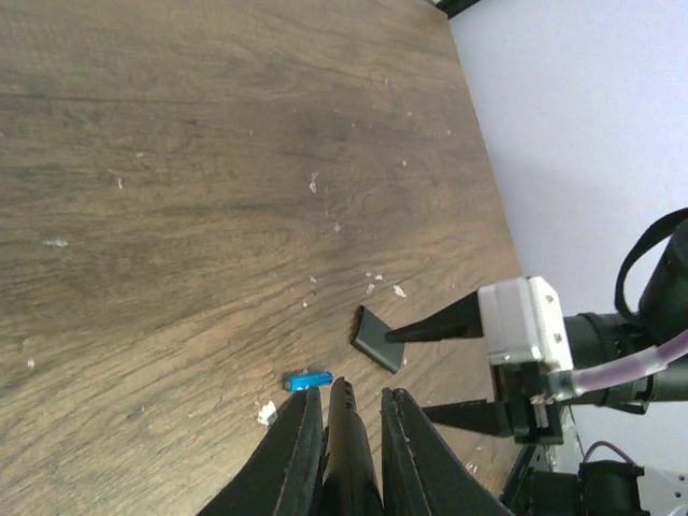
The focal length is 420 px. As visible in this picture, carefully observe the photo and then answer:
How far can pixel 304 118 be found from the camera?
1.260 feet

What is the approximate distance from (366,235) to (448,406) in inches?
7.92

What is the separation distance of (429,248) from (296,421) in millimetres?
456

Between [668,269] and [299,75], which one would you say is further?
[299,75]

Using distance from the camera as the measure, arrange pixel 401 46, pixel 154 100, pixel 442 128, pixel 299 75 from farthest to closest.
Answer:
pixel 442 128, pixel 401 46, pixel 299 75, pixel 154 100

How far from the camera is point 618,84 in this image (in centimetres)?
67.5

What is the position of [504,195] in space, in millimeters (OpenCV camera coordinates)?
(300, -128, 806)

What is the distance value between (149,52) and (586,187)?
0.71 metres

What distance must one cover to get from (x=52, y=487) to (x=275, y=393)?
135mm

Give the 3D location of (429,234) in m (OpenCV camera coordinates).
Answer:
(0.100, -0.033, 0.523)

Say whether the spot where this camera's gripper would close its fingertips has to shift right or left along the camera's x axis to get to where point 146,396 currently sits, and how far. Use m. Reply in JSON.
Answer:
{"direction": "left", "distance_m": 0.111}

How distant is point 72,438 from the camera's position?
198 mm

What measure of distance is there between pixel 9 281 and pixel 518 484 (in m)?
0.60

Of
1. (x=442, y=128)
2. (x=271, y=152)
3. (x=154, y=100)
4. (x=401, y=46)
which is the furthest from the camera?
(x=442, y=128)

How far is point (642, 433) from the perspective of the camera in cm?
75.7

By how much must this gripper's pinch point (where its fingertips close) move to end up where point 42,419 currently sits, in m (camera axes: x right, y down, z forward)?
(-0.141, 0.038, 0.096)

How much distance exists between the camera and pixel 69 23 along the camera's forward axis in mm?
238

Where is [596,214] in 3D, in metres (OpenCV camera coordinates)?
(0.431, -0.082, 0.727)

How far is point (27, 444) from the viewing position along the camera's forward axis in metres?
0.18

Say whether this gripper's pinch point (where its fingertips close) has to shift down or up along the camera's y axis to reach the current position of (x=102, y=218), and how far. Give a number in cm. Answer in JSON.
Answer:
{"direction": "up", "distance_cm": 5.8}

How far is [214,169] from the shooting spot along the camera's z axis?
0.29m

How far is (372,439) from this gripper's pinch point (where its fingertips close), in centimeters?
2.9

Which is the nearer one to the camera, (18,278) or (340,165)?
(18,278)

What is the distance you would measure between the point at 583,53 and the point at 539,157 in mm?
178

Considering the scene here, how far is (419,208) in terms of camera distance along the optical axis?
1.697ft

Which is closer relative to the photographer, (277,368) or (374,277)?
(277,368)

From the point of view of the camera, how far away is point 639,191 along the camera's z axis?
0.69m
